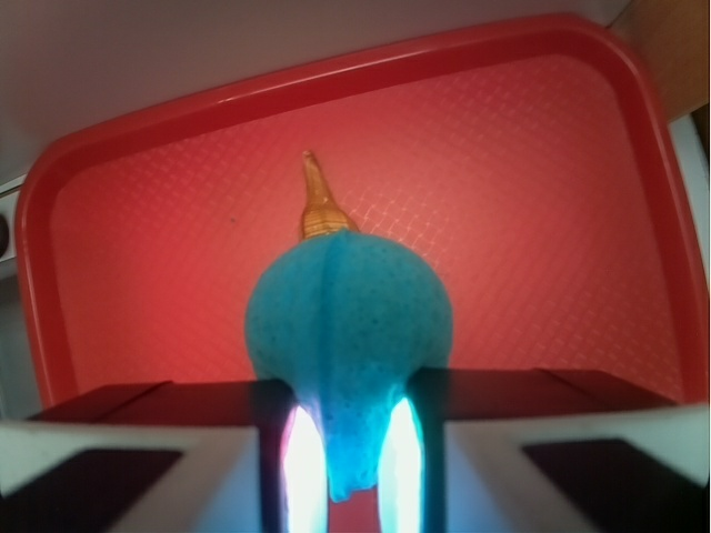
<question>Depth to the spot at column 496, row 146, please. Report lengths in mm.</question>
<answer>217</answer>
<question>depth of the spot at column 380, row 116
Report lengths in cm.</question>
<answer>22.3</answer>
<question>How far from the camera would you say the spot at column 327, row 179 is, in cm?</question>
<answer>22.4</answer>
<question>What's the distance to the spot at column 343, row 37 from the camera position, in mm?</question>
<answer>202</answer>
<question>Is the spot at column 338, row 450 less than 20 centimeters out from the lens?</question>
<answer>Yes.</answer>
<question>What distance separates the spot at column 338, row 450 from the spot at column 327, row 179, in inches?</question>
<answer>7.1</answer>
